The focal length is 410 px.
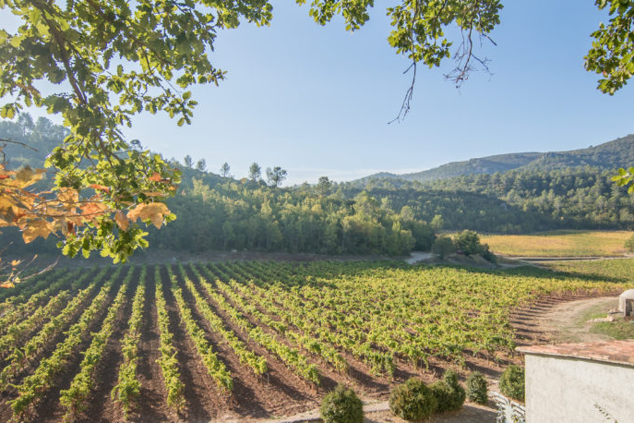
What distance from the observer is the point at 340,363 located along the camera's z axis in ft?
49.8

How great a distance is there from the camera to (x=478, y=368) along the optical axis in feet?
52.5

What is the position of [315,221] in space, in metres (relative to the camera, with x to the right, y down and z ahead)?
(-0.12, 1.57, 60.61)

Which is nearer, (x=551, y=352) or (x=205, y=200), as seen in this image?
(x=551, y=352)

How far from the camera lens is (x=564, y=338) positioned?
65.9 ft

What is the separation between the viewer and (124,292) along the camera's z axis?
29.6 metres

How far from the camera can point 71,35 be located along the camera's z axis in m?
3.39

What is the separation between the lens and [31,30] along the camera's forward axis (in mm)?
3561

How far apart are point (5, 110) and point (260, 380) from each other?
12538mm

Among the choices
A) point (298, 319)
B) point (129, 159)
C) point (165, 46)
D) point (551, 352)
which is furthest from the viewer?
point (298, 319)

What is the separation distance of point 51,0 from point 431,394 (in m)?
12.0

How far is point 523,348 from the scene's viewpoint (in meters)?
7.80

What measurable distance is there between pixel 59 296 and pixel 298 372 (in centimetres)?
1892

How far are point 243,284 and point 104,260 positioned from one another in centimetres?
2088

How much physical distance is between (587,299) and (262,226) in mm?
38240

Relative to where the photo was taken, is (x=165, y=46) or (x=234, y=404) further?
(x=234, y=404)

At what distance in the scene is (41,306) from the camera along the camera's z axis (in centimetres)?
2408

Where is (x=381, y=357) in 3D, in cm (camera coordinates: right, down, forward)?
(249, 559, 1547)

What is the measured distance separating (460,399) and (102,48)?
1250 centimetres

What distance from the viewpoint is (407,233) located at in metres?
61.0

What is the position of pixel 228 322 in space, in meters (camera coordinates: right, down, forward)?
(-4.62, 5.92, 21.75)

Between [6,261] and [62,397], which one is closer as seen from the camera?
[62,397]

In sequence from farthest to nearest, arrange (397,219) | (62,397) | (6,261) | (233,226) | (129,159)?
(397,219)
(233,226)
(6,261)
(62,397)
(129,159)
